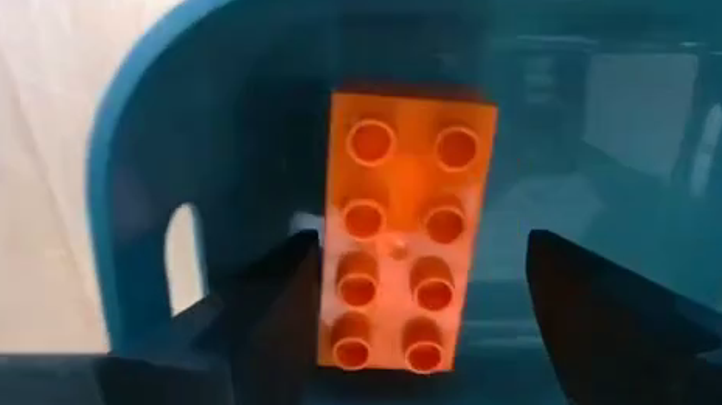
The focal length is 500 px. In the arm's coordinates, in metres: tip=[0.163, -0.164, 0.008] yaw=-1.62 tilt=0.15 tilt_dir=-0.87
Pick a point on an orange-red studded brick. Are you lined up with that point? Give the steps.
Orange-red studded brick: at (406, 235)
Going straight down, the gripper lands at: (419, 256)
Error right in the image ≈ -0.004 m
Error up in the image ≈ 0.008 m
Image right, in the arm's axes = (cos(yaw), sin(yaw)) = (cos(-1.62), sin(-1.62)) = (-0.049, -0.999)
Image up, in the arm's axes = (-sin(yaw), cos(yaw)) = (0.999, -0.049)
Move = error right × image right + error up × image up = -0.004 × (-0.049, -0.999) + 0.008 × (0.999, -0.049) = (0.008, 0.004) m
Goal = tip + move = (0.163, -0.164) + (0.008, 0.004) = (0.171, -0.160) m
Length of the move = √(0.008² + 0.004²) = 0.009 m
Lined up (within 0.02 m)? 0.009 < 0.02, so yes
